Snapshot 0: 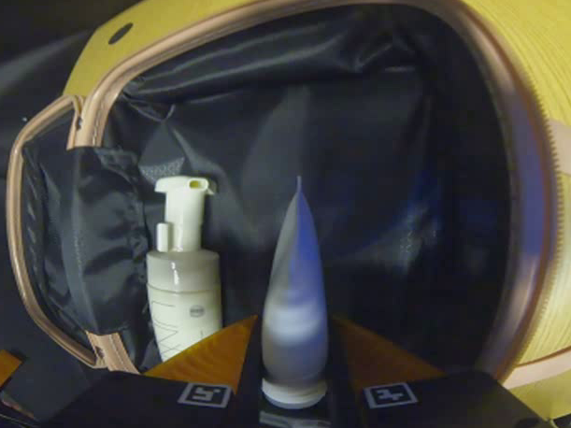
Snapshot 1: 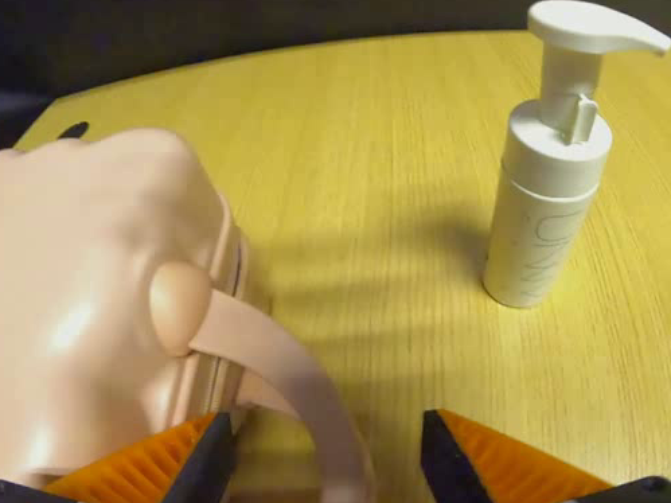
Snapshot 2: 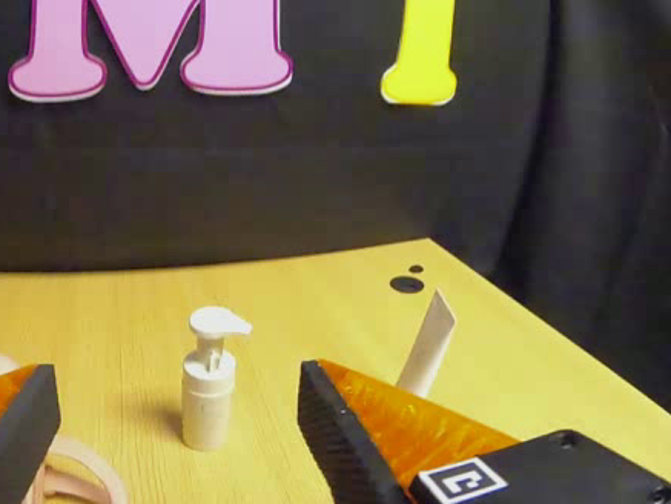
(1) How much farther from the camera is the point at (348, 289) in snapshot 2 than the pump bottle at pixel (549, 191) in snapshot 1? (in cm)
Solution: 59.5 cm
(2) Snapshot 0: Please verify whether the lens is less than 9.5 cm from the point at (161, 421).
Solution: Yes
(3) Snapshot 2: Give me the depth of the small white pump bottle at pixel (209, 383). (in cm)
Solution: About 38.6 cm
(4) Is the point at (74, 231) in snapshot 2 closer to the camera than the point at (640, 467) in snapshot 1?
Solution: No
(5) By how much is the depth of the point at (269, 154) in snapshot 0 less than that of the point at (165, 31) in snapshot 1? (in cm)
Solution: 25.6 cm
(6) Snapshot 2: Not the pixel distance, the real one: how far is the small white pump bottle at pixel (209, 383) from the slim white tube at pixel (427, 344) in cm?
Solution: About 19.9 cm
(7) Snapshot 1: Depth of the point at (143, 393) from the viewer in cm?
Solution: About 13.3 cm
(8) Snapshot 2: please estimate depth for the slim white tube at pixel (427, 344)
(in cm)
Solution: About 45.9 cm
